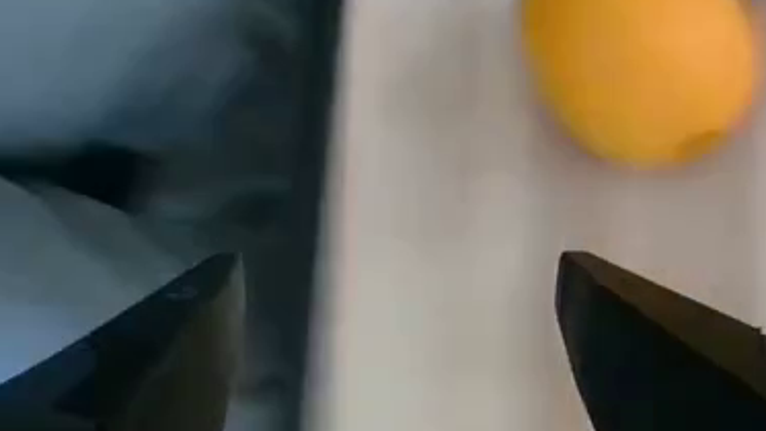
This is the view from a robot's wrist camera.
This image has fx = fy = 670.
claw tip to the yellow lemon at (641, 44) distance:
10 centimeters
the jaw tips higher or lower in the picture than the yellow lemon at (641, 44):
lower
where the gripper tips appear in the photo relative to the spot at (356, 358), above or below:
above
